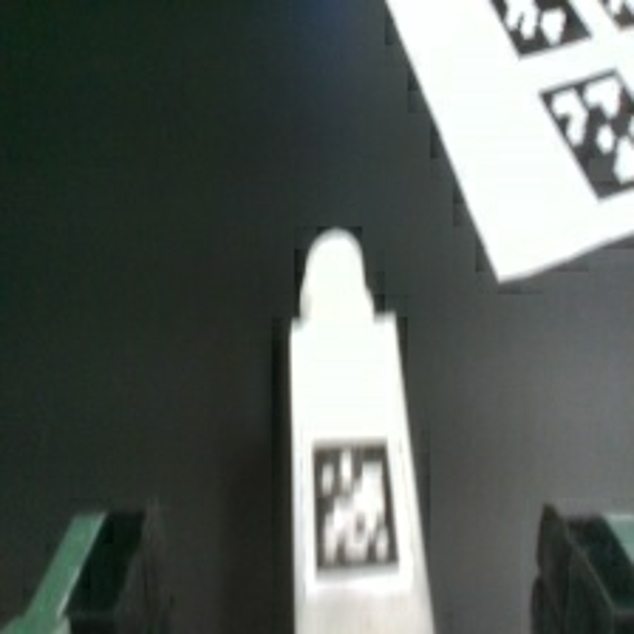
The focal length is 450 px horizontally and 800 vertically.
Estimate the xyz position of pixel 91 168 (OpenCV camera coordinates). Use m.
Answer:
(-0.102, -0.036, 0.199)

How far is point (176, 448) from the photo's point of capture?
0.151 m

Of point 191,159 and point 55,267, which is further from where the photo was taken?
point 191,159

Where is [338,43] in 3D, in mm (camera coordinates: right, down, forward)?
(9, -80, 236)

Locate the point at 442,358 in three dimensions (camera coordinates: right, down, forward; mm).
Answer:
(45, 10, 166)

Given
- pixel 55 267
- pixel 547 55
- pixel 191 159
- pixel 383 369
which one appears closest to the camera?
pixel 383 369

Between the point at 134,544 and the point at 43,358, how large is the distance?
11.3 cm

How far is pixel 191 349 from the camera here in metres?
0.165

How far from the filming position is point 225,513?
0.143m

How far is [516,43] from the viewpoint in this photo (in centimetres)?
23.6

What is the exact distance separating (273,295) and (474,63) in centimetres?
13.1

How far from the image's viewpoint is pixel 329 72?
8.94 inches

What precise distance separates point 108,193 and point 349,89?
0.114 metres

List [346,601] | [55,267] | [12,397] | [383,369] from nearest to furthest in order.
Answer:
[346,601], [383,369], [12,397], [55,267]

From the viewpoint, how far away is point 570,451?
0.501 feet

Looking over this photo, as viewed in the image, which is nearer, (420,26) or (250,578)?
(250,578)

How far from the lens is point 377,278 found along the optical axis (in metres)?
0.179

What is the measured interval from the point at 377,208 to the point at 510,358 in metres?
0.064

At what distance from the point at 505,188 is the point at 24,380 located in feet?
0.643

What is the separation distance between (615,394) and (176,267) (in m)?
0.167

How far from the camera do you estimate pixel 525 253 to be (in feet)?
0.604

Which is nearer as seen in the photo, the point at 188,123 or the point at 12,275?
the point at 12,275

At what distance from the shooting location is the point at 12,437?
15.1cm
